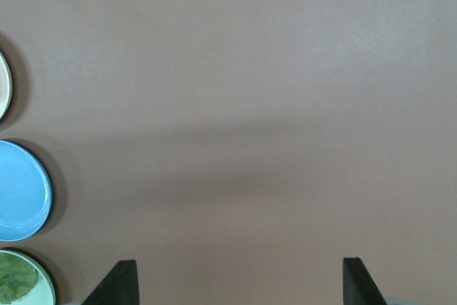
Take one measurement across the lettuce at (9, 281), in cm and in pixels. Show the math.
Physical size ~ 10.1 cm
Opposite edges: (9, 254), (9, 303)
Size in pixels = 303 - 254 = 49 px
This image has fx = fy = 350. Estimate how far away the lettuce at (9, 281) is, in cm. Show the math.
Depth = focal length * physical size / size in pixels = 350 * 10.1 / 49 = 72.1 cm
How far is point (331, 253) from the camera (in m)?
0.629
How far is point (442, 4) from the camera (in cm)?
53.8
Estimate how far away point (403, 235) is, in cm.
61.0
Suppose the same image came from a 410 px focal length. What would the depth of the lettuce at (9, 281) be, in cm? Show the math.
Depth = focal length * physical size / size in pixels = 410 * 10.1 / 49 = 84.5 cm
